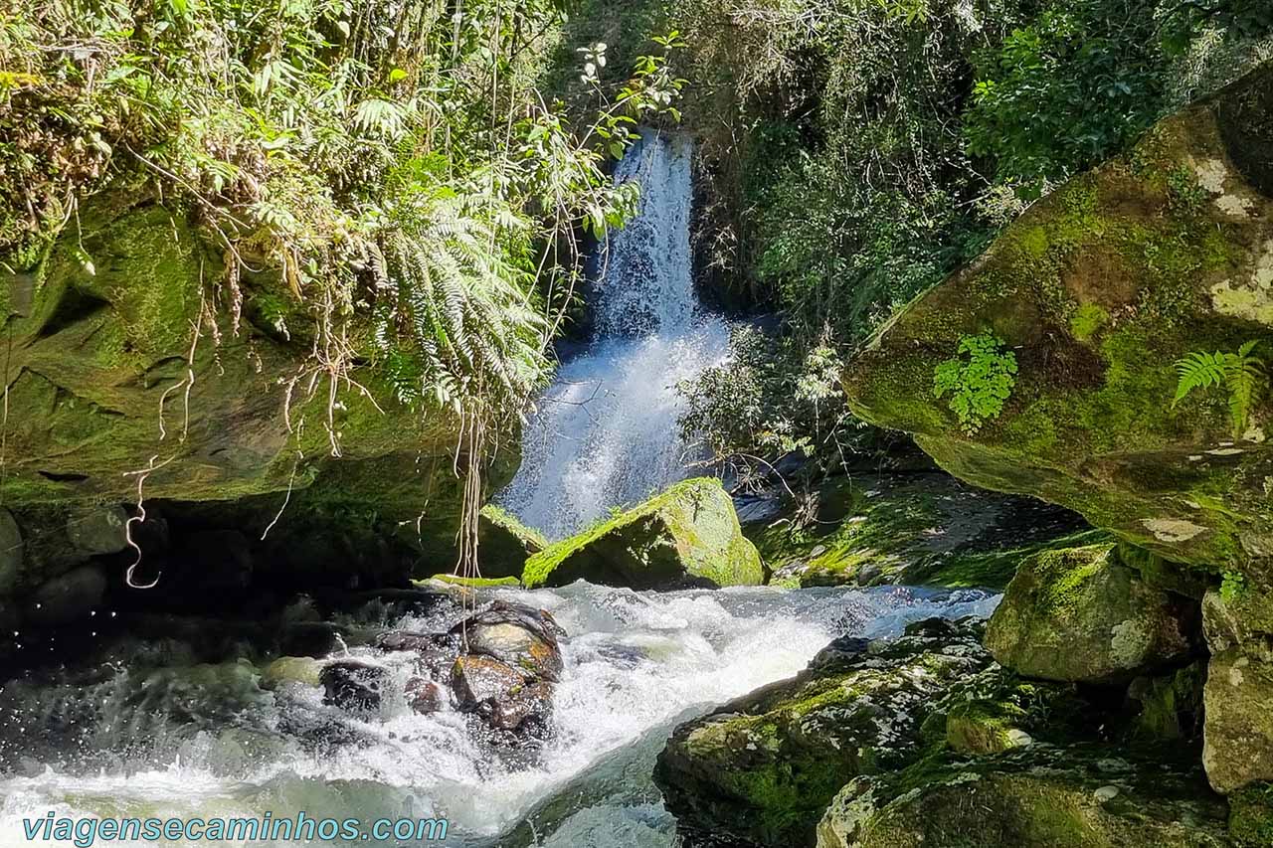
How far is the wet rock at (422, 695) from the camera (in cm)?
653.9
